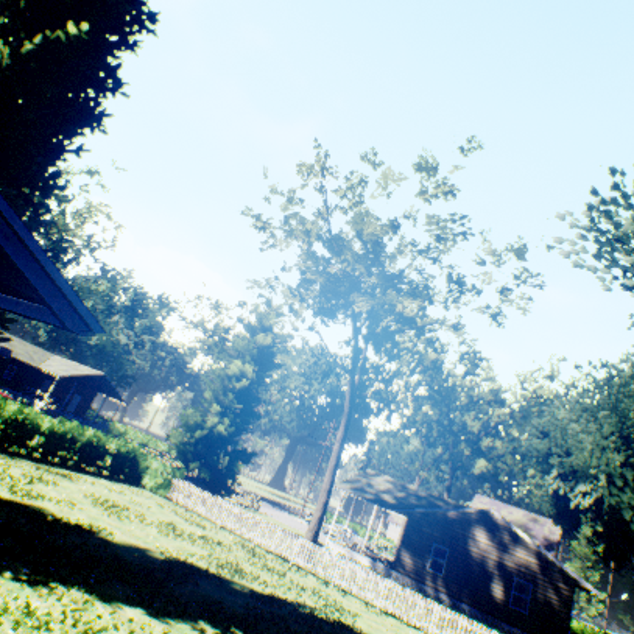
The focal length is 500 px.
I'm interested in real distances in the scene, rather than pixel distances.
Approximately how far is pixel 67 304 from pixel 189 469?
35342mm

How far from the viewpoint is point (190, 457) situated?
37.9 metres

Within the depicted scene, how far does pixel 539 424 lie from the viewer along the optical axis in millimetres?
37342

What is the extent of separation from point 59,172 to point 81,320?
13587mm

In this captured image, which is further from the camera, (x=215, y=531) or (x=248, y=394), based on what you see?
(x=248, y=394)

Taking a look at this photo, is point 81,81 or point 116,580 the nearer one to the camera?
point 116,580

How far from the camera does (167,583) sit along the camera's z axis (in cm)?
1525

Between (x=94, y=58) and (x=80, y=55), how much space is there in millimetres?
417

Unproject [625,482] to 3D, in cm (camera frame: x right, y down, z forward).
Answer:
(2150, 1131, 3544)

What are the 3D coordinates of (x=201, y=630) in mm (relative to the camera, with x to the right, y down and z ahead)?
(-2752, 7459, 12737)

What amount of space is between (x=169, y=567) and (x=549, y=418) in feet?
101

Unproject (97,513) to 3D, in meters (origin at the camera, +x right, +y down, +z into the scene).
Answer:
(-8.61, 7.61, 20.50)

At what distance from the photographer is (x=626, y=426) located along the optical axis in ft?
97.0

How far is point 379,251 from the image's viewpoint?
2862 centimetres

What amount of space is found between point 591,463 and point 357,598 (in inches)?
777

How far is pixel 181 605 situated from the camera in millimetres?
13957

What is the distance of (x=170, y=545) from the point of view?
20.2 metres

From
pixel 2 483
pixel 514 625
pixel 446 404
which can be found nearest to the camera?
pixel 2 483

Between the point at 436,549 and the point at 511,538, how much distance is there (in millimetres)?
12055

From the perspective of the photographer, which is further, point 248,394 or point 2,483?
point 248,394

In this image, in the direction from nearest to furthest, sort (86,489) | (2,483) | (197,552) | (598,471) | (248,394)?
(2,483) → (197,552) → (86,489) → (598,471) → (248,394)

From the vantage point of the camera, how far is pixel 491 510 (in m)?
32.4

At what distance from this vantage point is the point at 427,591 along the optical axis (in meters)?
32.5
